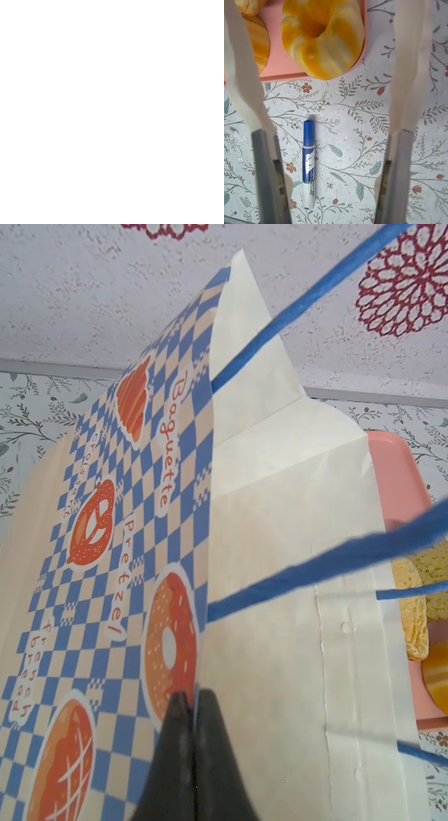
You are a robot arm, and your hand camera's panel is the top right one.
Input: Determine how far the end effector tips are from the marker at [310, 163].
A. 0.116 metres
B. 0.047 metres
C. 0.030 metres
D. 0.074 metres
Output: A
